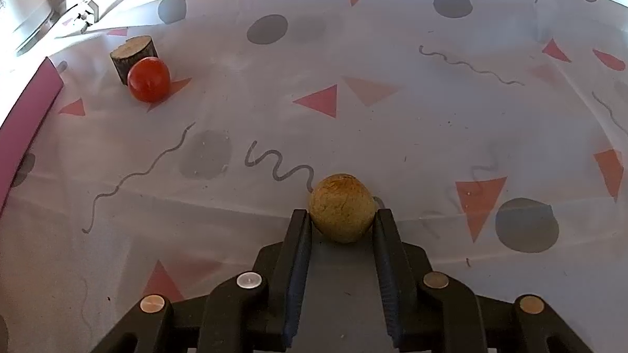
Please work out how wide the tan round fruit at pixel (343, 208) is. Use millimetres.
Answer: 25 mm
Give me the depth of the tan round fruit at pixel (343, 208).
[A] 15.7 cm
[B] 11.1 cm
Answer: B
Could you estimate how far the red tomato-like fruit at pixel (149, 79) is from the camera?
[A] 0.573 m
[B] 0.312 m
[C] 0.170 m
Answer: C
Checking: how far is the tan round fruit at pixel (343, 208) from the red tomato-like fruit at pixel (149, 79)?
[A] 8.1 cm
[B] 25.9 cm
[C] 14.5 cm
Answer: C
